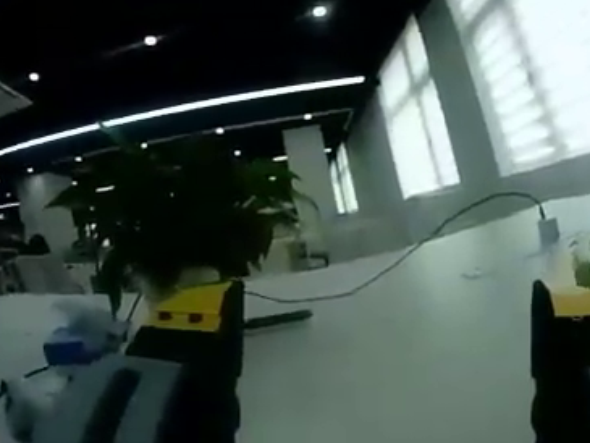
Question: If I'm looking through this camera, how far away is the spot at column 584, row 125?
Answer: 119.7cm.

Question: When you look at this picture and think about how far things are from the camera, which would you say is nearer, the long white table at column 413, row 388 or the small white plug at column 548, row 232?
Answer: That would be the long white table.

Question: For the spot at column 506, row 2 and the spot at column 461, row 204, which is farther from the camera?
Answer: Farther: the spot at column 461, row 204

Question: What distance separates the spot at column 505, row 13 from the camera?
Answer: Approximately 153.4cm.

